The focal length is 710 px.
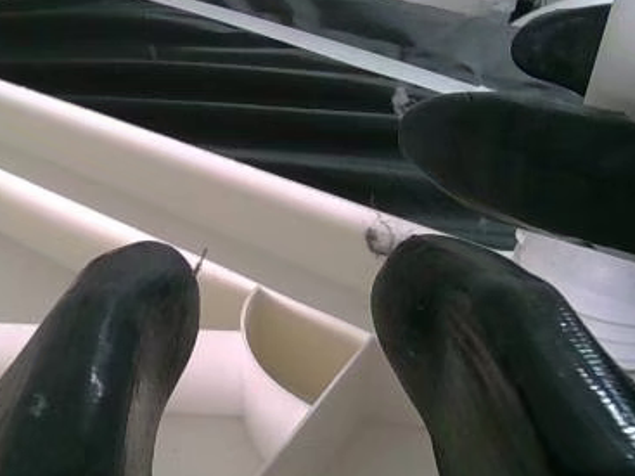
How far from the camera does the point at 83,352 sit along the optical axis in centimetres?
6.3

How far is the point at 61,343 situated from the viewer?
0.065 m

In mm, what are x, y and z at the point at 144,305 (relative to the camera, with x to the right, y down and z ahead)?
(-19, 7, 75)

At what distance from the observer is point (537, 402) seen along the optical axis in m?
0.066

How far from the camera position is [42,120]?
0.302 metres

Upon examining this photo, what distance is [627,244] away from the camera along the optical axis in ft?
0.532

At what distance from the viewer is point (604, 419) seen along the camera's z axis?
6.4 cm

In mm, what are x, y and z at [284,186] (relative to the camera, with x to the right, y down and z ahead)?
(-12, -18, 250)

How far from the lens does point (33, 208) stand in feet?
0.841

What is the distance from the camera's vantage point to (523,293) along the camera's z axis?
74 mm

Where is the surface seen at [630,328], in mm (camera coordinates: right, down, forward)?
(77, 22, 182)

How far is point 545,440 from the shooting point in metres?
0.064

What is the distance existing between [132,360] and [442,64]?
1.414 ft
